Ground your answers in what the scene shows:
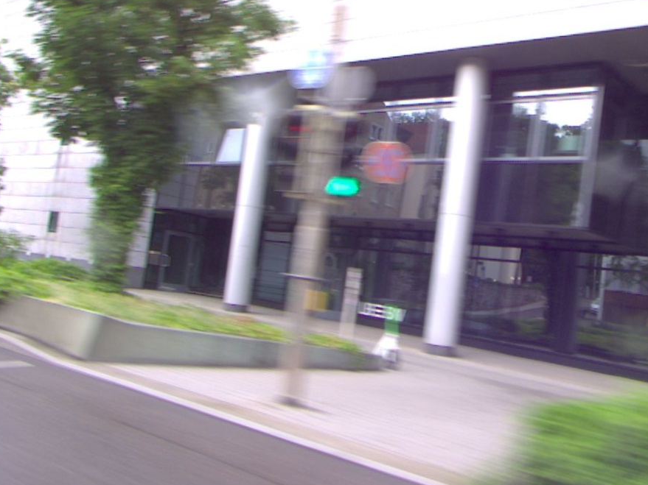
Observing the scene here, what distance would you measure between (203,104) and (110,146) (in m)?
2.10

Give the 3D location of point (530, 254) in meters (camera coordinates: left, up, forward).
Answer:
(-5.30, -0.27, 18.19)

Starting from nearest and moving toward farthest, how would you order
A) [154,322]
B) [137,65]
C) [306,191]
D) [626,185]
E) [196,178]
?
[306,191], [154,322], [137,65], [626,185], [196,178]

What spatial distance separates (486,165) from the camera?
1679cm

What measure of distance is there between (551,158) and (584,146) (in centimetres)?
82

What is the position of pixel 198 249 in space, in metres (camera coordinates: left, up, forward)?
(4.48, -0.27, 28.71)

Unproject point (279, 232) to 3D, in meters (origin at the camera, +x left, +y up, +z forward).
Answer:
(1.37, 0.32, 25.40)

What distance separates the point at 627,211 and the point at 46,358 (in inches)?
501

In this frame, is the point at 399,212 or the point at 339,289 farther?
the point at 339,289

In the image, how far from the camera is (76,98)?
15.7 m

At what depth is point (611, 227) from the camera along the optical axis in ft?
51.2

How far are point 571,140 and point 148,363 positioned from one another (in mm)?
10455

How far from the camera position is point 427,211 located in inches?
709

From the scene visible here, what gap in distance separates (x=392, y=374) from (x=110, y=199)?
641 centimetres

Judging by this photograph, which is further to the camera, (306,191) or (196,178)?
(196,178)

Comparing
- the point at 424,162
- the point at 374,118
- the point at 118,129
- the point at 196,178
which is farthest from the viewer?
the point at 196,178

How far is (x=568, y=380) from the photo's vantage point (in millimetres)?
14331

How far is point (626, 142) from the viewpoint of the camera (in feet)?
55.3

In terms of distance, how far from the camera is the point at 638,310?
15.9m

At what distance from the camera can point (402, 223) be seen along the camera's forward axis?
63.8ft

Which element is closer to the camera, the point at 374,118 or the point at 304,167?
the point at 304,167

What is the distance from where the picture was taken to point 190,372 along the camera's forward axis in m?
9.14

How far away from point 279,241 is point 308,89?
59.8ft
